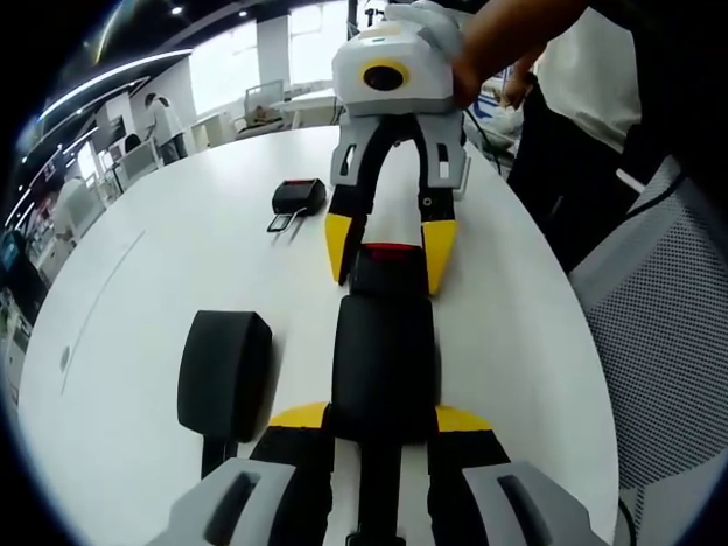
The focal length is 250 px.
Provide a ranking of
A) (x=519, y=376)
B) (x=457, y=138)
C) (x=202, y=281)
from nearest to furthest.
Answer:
1. (x=519, y=376)
2. (x=457, y=138)
3. (x=202, y=281)

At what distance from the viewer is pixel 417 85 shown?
12.5 centimetres

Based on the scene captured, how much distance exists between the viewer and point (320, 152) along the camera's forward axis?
41.1 centimetres

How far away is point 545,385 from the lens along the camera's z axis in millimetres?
117

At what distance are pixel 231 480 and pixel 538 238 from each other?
12.11 inches

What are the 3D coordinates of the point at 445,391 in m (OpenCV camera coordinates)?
(0.046, 0.067, 0.124)

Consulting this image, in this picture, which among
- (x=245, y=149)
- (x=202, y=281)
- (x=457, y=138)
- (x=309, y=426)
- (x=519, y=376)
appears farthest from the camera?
(x=245, y=149)

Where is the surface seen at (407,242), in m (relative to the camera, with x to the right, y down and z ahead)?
(0.039, -0.028, 0.217)

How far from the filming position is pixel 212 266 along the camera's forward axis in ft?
0.69

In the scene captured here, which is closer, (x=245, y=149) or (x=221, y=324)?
(x=221, y=324)

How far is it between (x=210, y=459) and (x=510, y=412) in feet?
0.58

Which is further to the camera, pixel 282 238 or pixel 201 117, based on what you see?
pixel 201 117

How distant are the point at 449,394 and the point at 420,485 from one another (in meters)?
0.06

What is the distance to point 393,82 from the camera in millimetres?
126

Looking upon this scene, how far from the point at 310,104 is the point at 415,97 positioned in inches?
74.54

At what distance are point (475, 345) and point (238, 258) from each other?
21.3cm

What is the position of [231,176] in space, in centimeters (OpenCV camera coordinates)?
(-23.9, -17.7, 37.7)

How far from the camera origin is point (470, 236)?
222 mm

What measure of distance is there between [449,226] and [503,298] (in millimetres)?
75

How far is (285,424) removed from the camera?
3.18 inches

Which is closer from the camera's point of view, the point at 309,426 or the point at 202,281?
the point at 309,426

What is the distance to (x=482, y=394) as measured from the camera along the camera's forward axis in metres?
0.12

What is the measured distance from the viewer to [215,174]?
15.96 inches
